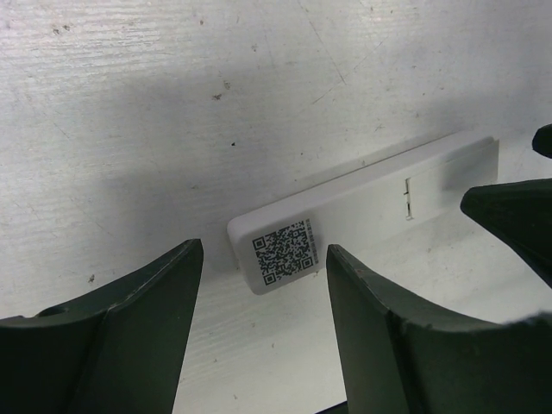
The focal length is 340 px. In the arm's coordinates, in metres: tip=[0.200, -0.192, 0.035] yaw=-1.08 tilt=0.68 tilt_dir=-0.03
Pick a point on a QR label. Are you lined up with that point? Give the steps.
QR label: pixel (285, 250)
Spot straight below the gripper: (261, 248)
Gap right in the image ≈ 0.011 m
Gap up in the image ≈ -0.003 m
Image right, in the arm's axes = (cos(yaw), sin(yaw)) = (cos(-1.08), sin(-1.08)) = (0.471, -0.882)
Image up, in the arm's axes = (-sin(yaw), cos(yaw)) = (0.882, 0.471)
Move = gap right * image right + gap up * image up = 0.011 * (0.471, -0.882) + (-0.003) * (0.882, 0.471) = (0.003, -0.011) m
Target = tip + move = (0.200, -0.192) + (0.003, -0.011) = (0.203, -0.203) m
Length of the move = sqrt(0.003^2 + (-0.011)^2) = 0.011 m
Lined up (within 0.02 m)? 0.011 < 0.02, so yes
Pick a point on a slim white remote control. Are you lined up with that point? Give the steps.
Slim white remote control: pixel (345, 211)
Spot straight below the gripper: (261, 248)
Gap right in the image ≈ 0.042 m
Gap up in the image ≈ 0.013 m
Image right, in the arm's axes = (cos(yaw), sin(yaw)) = (cos(-1.08), sin(-1.08)) = (0.471, -0.882)
Image up, in the arm's axes = (-sin(yaw), cos(yaw)) = (0.882, 0.471)
Move = gap right * image right + gap up * image up = 0.042 * (0.471, -0.882) + 0.013 * (0.882, 0.471) = (0.031, -0.031) m
Target = tip + move = (0.200, -0.192) + (0.031, -0.031) = (0.231, -0.223) m
Length of the move = sqrt(0.031^2 + (-0.031)^2) = 0.044 m
Lined up (within 0.02 m)? 0.044 >= 0.02, so no
